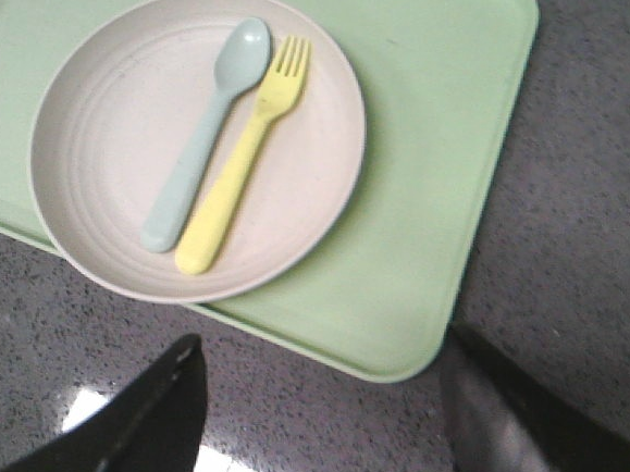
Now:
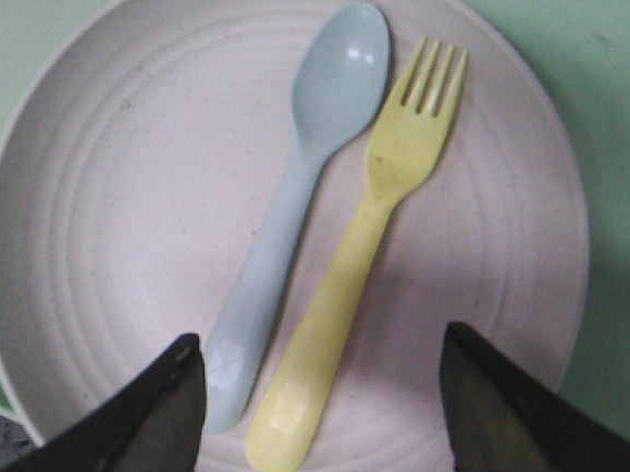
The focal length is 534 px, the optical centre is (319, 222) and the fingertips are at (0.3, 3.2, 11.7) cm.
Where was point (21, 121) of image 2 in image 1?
[62, 72]
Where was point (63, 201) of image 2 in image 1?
[80, 126]
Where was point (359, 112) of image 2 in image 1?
[252, 75]
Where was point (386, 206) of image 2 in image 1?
[264, 121]
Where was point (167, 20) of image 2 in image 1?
[148, 29]
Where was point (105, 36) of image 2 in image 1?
[113, 34]
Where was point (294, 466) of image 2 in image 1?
[205, 267]
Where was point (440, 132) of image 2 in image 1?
[297, 85]
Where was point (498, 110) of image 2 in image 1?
[330, 74]
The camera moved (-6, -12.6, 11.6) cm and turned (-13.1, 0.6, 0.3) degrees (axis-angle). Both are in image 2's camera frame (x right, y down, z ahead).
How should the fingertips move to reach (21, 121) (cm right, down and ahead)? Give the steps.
In image 1: (62, 72)
Lens distortion: small
With the camera's turn undone = (62, 72) rotated by (13.1, -0.6, -0.3) degrees = (28, -71)
Disparity in y = -71 - 121 = -192 px
Pixels from centre = -71 - 222 = -293 px
Depth = (focal length × move down - pixels from centre × move ahead) / disparity = (534 × (-12.6) - (-293) × 11.6) / (-192) = (-6728.4 - (-3398.8)) / (-192) = -3329.6 / (-192) = 17.3 cm
Right of the camera = (x - centre x) × depth / focal length = (21 - 319) × 17.3 / 534 = -9.7 cm
Down from the camera = (y - centre y) × depth / focal length = (121 - 222) × 17.3 / 534 = -3.3 cm
From the fingertips = (right, down, depth) - fingertips = (-9.7, -3.3, 17.3) - (0.3, 3.2, 11.7) = (-10.0, -6.5, 5.6) cm
Is that point where the fingertips would close? no
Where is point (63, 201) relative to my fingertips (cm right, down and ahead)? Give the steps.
In image 1: (80, 126)
Lens distortion: small
With the camera's turn undone = (80, 126) rotated by (13.1, -0.6, -0.3) degrees = (55, -7)
Disparity in y = -7 - 201 = -208 px
Pixels from centre = -7 - 222 = -229 px
Depth = (focal length × move down - pixels from centre × move ahead) / disparity = (534 × (-12.6) - (-229) × 11.6) / (-208) = (-6728.4 - (-2656.4)) / (-208) = -4072 / (-208) = 19.6 cm
Right of the camera = (x - centre x) × depth / focal length = (63 - 319) × 19.6 / 534 = -9.4 cm
Down from the camera = (y - centre y) × depth / focal length = (201 - 222) × 19.6 / 534 = -0.8 cm
From the fingertips = (right, down, depth) - fingertips = (-9.4, -0.8, 19.6) - (0.3, 3.2, 11.7) = (-9.7, -4.0, 7.9) cm
Is that point where the fingertips would close? no
